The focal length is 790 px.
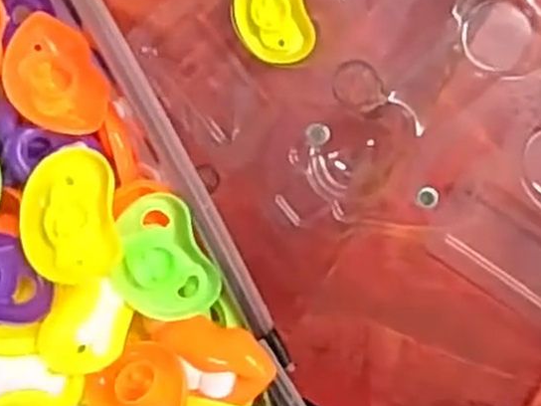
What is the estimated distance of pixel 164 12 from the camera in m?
0.360

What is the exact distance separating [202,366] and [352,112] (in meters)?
0.149

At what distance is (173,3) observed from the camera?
0.361m

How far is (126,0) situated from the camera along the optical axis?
35.7 cm

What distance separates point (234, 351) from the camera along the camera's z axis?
275 millimetres

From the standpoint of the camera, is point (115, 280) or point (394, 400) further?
point (394, 400)

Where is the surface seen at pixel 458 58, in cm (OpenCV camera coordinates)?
(8.6, -6.6, 36.1)

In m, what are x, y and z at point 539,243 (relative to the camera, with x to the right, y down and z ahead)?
(0.123, 0.018, 0.366)

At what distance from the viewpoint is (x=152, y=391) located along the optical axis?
265mm

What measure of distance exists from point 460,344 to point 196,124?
0.158 m

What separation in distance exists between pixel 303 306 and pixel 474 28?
5.90 inches

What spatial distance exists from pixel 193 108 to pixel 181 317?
0.116 metres

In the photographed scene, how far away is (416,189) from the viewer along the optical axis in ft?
1.203

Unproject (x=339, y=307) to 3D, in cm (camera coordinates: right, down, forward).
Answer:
(3.2, 4.8, 36.7)

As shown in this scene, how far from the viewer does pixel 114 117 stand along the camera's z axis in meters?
0.278

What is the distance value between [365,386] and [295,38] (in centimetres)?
16.3

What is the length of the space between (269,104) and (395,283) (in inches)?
3.97

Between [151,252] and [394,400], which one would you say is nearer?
[151,252]

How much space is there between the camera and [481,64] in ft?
1.185

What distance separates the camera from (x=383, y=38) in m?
0.366

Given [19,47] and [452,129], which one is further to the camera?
[452,129]
